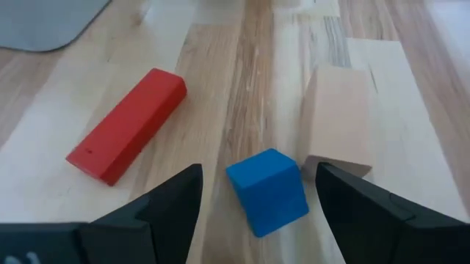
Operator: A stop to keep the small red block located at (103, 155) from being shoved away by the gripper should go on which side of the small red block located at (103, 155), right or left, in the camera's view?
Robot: left
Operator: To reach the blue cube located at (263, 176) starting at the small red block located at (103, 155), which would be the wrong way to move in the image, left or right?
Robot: left
